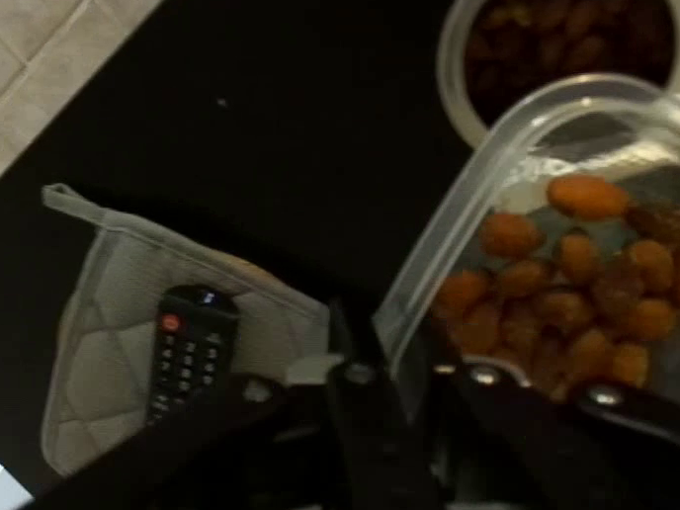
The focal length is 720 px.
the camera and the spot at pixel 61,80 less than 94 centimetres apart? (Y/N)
N.
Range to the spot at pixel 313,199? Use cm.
37.3 centimetres.
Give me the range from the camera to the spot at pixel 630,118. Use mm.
188 millimetres.
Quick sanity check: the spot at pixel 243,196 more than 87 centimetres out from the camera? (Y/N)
N.
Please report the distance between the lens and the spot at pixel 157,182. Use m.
0.384 metres.
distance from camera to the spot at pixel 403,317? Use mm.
169 millimetres.
